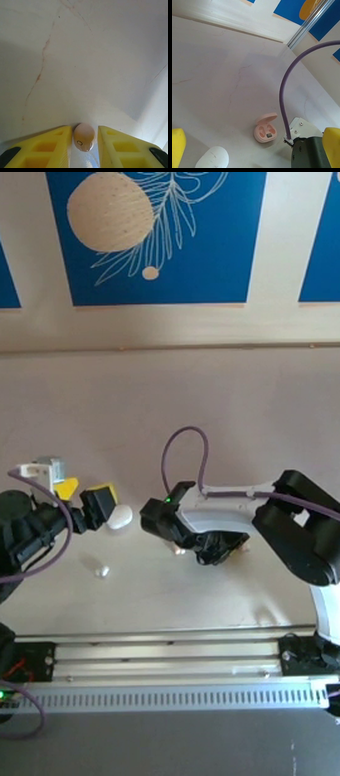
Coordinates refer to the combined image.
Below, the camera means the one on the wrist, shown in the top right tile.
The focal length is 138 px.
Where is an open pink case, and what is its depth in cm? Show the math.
Pixel: (265, 129)
Opposite edges: (265, 142), (265, 114)
Apparent size = 142 - 114 = 28 px
Actual size ≈ 5.9 cm
Depth = focal length · actual size / apparent size = 138 · 5.9 / 28 = 29.1 cm
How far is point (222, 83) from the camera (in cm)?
36.3
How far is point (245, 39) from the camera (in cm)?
60.8
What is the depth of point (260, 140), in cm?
29.3
